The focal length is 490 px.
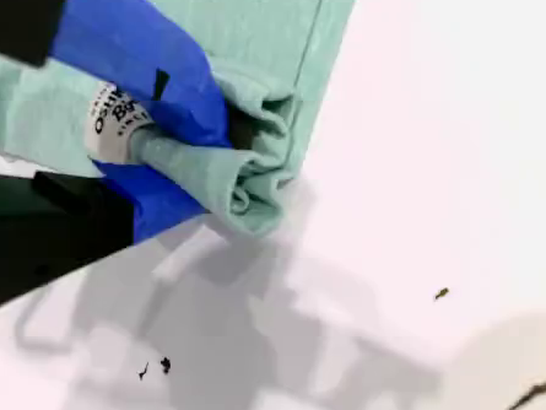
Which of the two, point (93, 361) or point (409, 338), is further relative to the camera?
point (93, 361)

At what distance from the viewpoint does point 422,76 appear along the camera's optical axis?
2.90 inches

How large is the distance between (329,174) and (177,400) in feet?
0.18

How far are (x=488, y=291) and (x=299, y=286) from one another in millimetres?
30

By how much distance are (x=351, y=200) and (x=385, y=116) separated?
1.4cm

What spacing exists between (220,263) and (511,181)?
2.05 inches

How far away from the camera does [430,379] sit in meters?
0.07

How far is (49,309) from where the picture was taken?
12.4cm

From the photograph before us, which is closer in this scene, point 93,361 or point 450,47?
point 450,47

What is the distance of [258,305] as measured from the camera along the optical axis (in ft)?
0.29

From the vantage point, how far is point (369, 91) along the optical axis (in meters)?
0.08

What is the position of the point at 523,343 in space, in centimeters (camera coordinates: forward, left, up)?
(6.4, -3.3, -1.8)

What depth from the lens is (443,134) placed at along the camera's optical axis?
0.07 meters

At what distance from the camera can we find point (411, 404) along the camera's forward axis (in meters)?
0.07

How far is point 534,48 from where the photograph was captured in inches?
2.59

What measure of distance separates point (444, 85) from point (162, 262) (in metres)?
0.06

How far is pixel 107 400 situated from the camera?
10.9 cm

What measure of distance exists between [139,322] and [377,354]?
0.06m

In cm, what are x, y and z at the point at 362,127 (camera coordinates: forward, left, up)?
(7.8, -1.4, 1.2)

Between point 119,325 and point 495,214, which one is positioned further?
point 119,325

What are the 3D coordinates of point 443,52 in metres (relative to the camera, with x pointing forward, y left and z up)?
(0.072, -0.025, 0.022)
